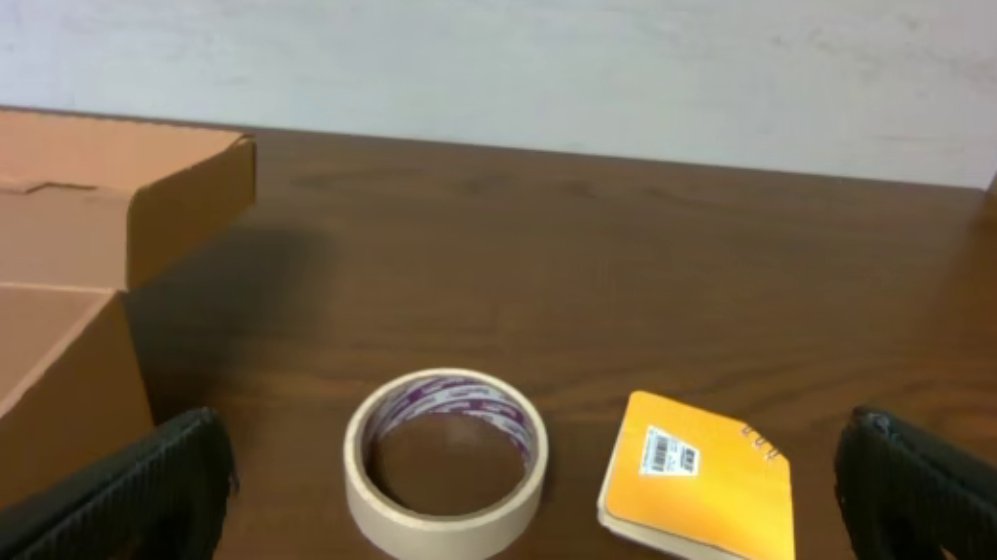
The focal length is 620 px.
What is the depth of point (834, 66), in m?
0.59
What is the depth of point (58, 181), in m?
0.33
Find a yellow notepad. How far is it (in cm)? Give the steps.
Location: (702, 484)
Edges: (609, 457), (792, 516)
Size in the image = sqrt((792 - 609)^2 + (516 - 457)^2) = 192 px
True size ≈ 8.2 cm
Distance = focal length * true size / size in the image = 620 * 8.2 / 192 = 26.5 cm
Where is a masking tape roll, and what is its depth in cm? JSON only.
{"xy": [449, 463], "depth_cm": 29.4}
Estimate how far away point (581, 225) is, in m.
0.50
